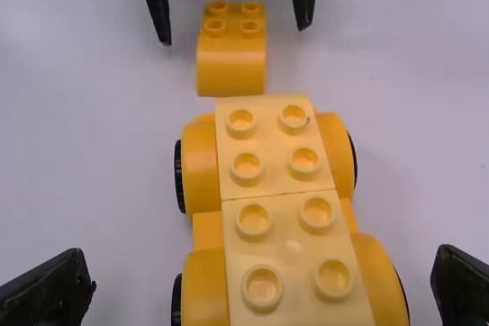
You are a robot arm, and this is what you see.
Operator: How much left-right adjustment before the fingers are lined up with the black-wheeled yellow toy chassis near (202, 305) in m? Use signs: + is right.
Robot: -0.014
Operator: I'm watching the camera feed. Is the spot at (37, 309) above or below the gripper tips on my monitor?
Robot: below
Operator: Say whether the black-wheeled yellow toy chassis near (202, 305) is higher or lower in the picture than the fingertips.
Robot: lower
